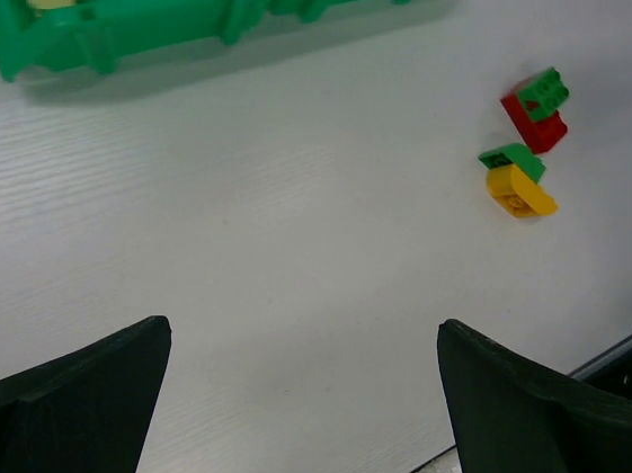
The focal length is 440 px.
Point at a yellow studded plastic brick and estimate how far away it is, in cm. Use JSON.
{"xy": [509, 186], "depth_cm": 37.7}
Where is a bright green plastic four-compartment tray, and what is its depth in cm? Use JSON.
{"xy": [91, 33], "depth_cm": 23.0}
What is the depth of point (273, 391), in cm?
34.5
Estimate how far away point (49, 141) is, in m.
0.287
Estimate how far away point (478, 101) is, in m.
0.396
